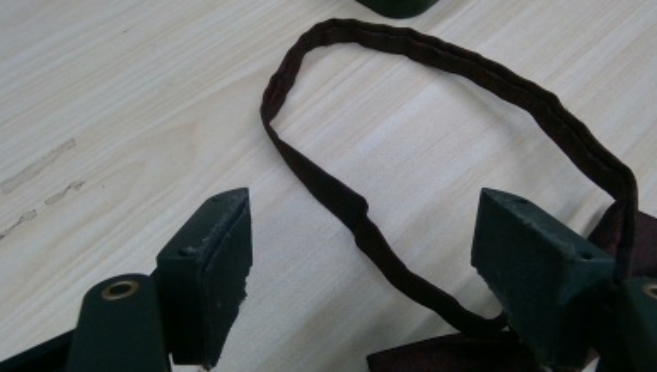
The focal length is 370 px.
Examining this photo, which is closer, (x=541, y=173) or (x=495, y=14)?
(x=541, y=173)

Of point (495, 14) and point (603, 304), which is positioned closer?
point (603, 304)

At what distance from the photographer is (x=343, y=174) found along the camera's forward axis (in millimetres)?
161

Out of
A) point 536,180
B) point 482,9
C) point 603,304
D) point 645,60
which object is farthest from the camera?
point 482,9

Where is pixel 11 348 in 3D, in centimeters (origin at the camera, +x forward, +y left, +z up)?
(14.0, 12.1, -6.2)

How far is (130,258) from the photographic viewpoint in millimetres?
153

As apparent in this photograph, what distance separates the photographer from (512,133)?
16.1 centimetres

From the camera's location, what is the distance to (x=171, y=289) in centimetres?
6.7

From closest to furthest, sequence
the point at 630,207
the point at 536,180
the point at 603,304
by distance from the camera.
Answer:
the point at 603,304, the point at 630,207, the point at 536,180

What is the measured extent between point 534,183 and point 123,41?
0.753 feet

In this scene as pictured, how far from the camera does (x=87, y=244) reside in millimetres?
157

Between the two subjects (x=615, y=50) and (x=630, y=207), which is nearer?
(x=630, y=207)

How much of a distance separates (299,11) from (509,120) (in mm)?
130

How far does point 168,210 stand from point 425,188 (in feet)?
0.364

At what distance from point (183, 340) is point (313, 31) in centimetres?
16.6

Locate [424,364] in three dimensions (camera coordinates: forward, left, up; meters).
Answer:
(0.119, -0.031, -0.058)

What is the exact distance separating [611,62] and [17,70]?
31.5 centimetres

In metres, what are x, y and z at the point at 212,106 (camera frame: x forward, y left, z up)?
(0.186, 0.058, 0.040)

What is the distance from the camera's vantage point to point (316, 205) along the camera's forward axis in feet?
0.509

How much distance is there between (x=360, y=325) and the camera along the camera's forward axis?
13.1cm

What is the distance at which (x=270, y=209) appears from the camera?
156 mm

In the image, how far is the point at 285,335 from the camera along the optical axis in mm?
132
